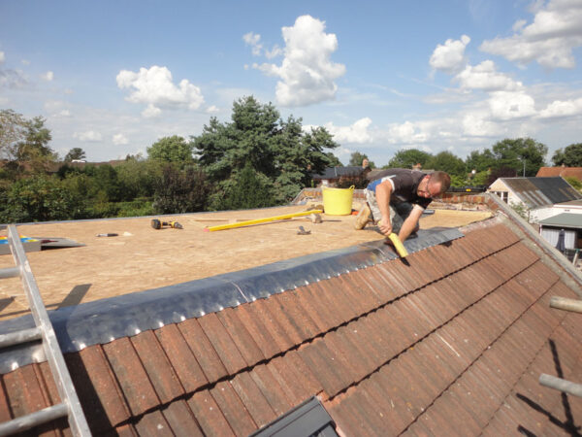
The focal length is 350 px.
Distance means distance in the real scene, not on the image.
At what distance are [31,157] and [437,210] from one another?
133 ft

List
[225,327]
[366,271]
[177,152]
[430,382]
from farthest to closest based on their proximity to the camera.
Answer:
[177,152]
[366,271]
[430,382]
[225,327]

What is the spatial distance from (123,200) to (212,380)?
51.1 meters

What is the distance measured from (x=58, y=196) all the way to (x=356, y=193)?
48.9 feet

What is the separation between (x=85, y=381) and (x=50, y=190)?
1924 cm

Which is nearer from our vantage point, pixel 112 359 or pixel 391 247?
pixel 112 359

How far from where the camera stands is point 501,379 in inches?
143

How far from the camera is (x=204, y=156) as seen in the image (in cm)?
3303

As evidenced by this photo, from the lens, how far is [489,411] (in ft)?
10.4

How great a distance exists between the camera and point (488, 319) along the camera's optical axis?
14.4 feet

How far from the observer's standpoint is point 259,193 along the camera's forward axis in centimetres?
2291

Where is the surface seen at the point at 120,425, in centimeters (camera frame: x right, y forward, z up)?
(-81, 169, -99)

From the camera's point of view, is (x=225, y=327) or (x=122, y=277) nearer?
(x=225, y=327)

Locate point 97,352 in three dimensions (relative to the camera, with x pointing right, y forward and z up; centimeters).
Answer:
(-105, 192, -73)

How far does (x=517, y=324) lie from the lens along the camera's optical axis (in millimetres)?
4645

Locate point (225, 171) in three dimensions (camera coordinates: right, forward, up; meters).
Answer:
(-5.96, 32.19, 4.28)

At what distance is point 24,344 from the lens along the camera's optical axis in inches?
69.8

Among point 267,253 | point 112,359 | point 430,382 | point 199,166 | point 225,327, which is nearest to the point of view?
point 112,359

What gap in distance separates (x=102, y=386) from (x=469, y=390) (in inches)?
121

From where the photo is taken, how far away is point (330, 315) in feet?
10.0

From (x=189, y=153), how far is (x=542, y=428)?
7782 cm

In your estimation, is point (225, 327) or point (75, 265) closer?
point (225, 327)

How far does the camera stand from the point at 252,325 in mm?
2559
